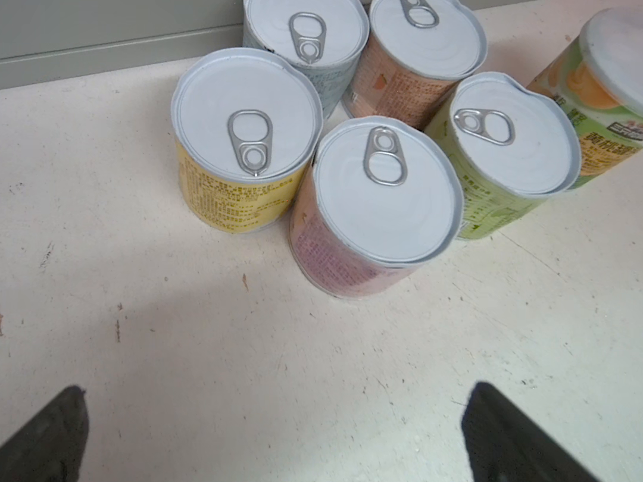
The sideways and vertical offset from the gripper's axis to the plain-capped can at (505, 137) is 12.8 cm right and 1.2 cm up.
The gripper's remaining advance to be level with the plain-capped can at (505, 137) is 14.2 cm.
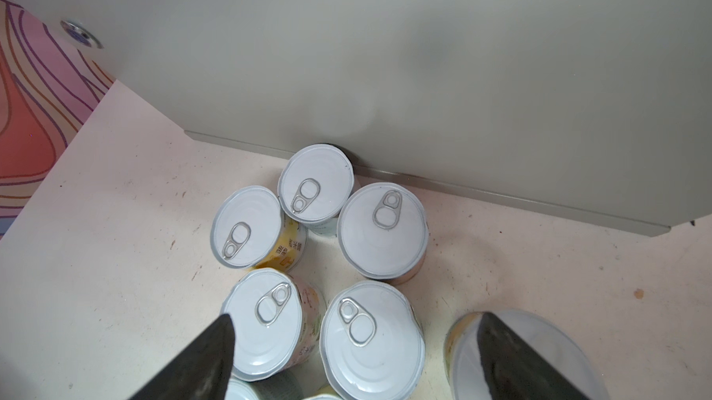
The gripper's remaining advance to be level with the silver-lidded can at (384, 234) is 11.0 cm.
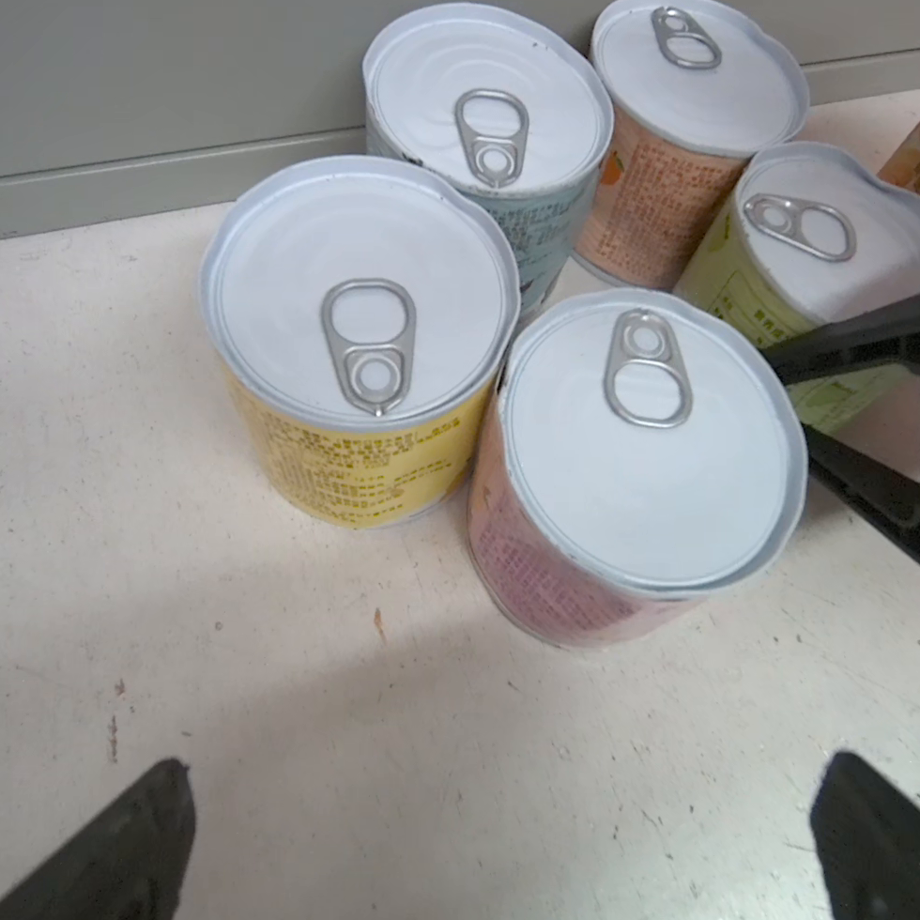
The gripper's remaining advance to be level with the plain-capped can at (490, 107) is 14.5 cm.
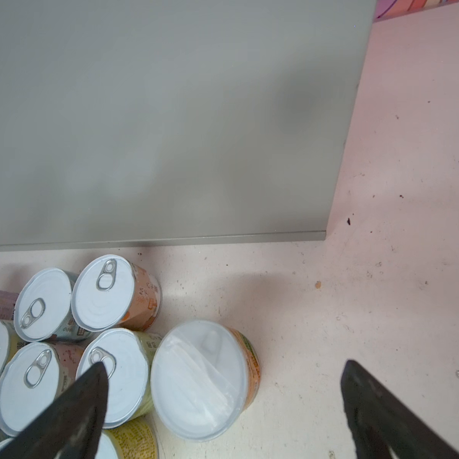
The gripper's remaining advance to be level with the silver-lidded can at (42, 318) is 14.9 cm.
